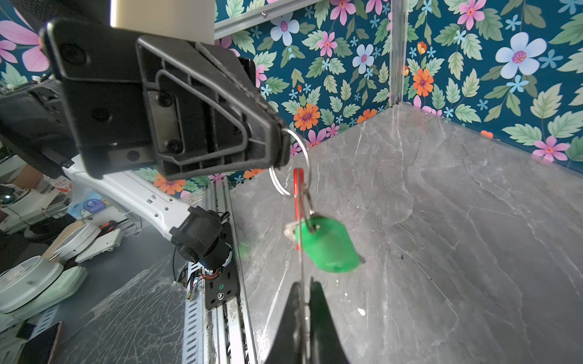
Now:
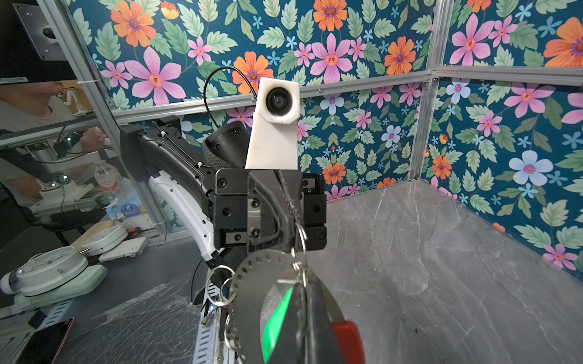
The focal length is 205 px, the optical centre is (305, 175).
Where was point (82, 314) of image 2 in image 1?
[71, 316]
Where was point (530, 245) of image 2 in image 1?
[519, 145]
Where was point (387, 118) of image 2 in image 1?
[355, 37]
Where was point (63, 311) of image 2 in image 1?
[52, 317]
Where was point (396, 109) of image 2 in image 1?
[364, 23]
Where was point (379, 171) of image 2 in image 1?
[357, 104]
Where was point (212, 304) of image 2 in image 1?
[196, 278]
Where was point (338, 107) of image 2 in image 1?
[293, 34]
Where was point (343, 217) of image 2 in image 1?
[322, 162]
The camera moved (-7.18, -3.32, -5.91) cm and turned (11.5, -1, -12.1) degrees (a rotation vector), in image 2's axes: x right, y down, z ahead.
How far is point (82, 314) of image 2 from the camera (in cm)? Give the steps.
Match in image 1: (71, 316)
Lens distortion: small, but non-square pixels can throw off triangulation
Depth: about 49.4 cm
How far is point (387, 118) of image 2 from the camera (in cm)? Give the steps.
Match in image 1: (355, 37)
Lens distortion: small, but non-square pixels can throw off triangulation
Depth: about 79.8 cm
